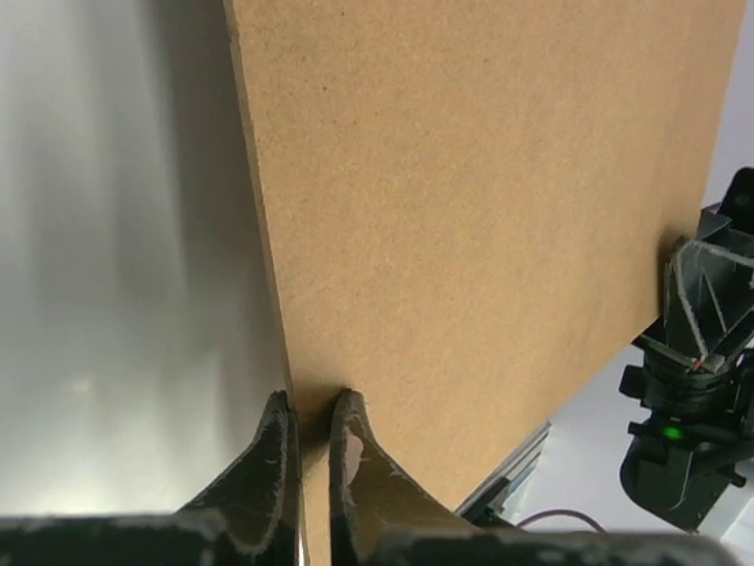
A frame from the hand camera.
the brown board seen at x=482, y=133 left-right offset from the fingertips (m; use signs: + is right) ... 0.046
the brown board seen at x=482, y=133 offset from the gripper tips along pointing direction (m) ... 0.066
